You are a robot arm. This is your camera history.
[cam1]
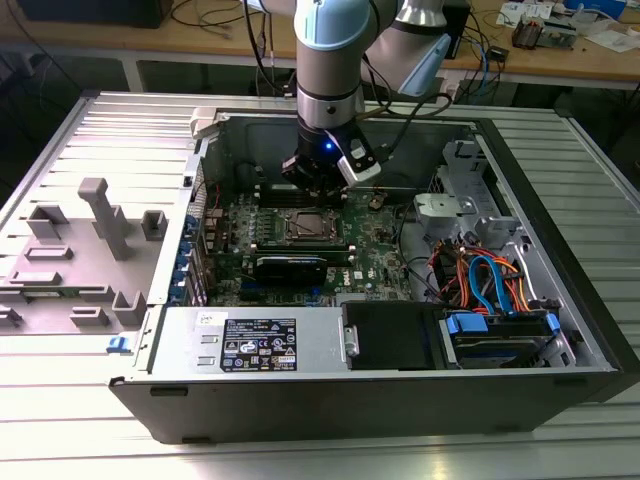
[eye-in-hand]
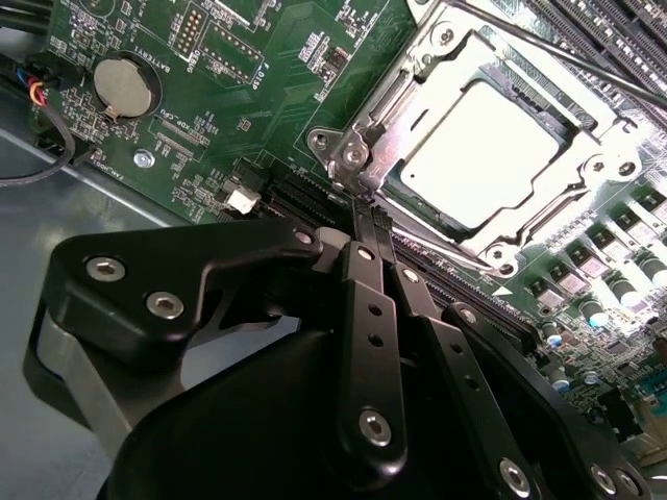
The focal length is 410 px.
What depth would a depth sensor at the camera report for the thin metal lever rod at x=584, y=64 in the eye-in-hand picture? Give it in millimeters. 126 millimetres
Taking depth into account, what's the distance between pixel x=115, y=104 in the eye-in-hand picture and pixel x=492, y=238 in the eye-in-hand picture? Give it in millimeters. 147 millimetres
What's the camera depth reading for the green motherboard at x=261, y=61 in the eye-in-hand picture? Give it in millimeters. 137 millimetres
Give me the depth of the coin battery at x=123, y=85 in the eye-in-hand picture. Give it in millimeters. 140 millimetres
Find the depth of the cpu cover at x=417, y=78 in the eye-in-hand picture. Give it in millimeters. 130 millimetres
